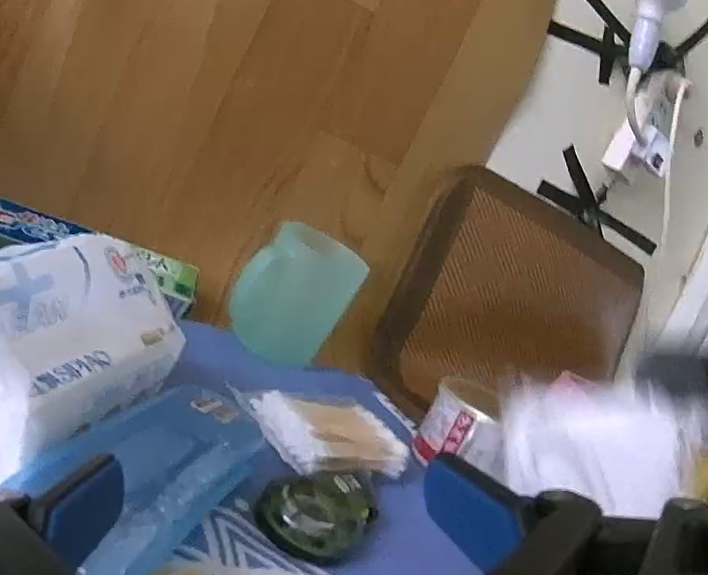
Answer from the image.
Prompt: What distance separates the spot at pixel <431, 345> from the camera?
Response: 58.1cm.

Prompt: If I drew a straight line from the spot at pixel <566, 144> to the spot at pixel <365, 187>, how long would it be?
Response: 24.5cm.

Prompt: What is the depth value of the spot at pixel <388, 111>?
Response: 53.0cm.

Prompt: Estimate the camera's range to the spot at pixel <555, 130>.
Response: 60.6cm.

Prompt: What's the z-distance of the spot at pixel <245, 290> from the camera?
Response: 45.1cm.

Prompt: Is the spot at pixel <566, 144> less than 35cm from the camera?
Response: No.

